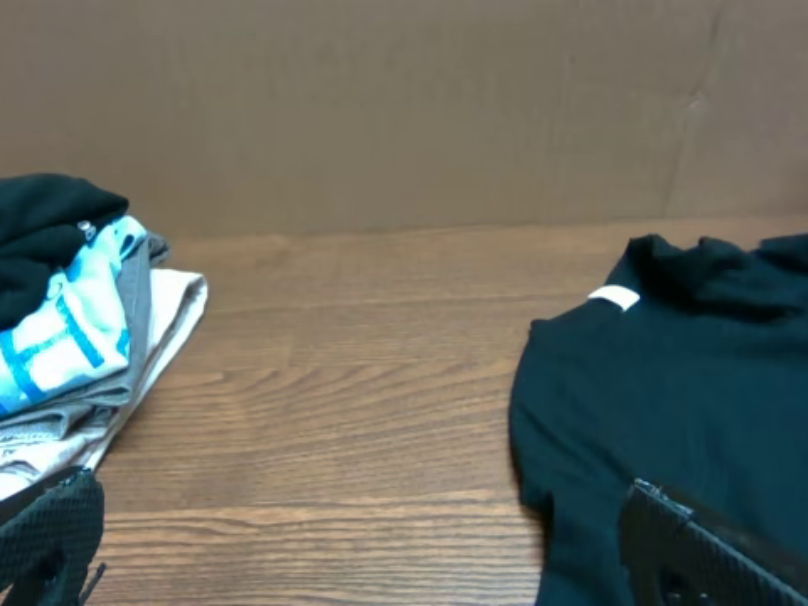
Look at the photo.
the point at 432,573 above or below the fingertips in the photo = below
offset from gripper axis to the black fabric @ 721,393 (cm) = right: 23.5 / down: 13.8
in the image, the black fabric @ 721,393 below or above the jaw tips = above
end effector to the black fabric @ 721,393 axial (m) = 0.227
